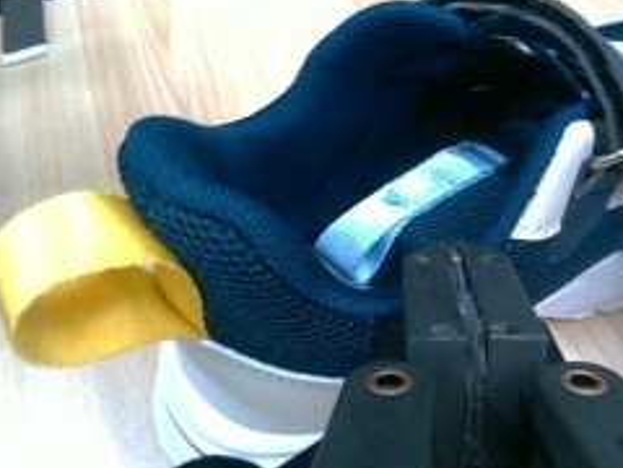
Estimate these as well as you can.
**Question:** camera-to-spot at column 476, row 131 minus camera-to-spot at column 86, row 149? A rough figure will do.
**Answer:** -11 cm

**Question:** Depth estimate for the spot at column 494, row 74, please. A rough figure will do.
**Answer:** 14 cm

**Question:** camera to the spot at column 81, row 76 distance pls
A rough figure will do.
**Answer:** 29 cm

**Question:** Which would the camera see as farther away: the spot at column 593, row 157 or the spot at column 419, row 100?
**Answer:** the spot at column 419, row 100

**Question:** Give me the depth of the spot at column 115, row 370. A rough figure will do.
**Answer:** 20 cm

